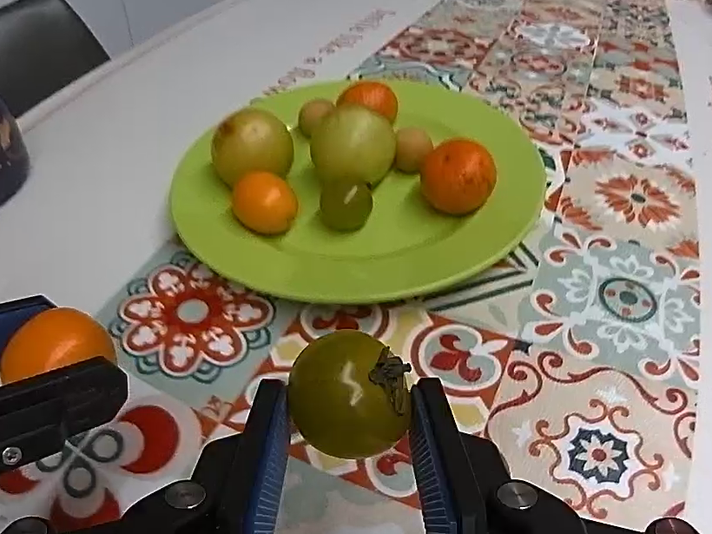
To make space for a caption beside the bigger orange at x=459, y=172, away from the green fruit at x=348, y=395, should the image be padded on the right or left edge?
Answer:
right
In the picture, if the bigger orange at x=459, y=172 slid a little to the right, would the sideways gap between the bigger orange at x=459, y=172 and the green fruit at x=348, y=395 widen?
Answer:
yes
Which fits the blank to make this false, farther from or closer to: 'the green fruit at x=348, y=395 is ___ the camera than the bigger orange at x=459, y=172'?
Answer:
farther from
